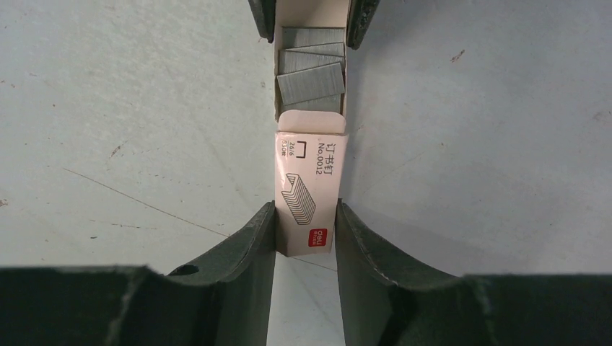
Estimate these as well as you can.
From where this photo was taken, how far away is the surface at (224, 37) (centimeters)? 13.6 cm
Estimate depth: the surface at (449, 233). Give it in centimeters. 16.1 cm
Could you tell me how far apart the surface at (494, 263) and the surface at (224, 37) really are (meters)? 0.178 m
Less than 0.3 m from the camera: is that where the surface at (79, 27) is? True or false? true
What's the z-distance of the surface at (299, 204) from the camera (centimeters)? 13.2 cm
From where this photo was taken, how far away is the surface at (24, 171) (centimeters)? 14.7 cm
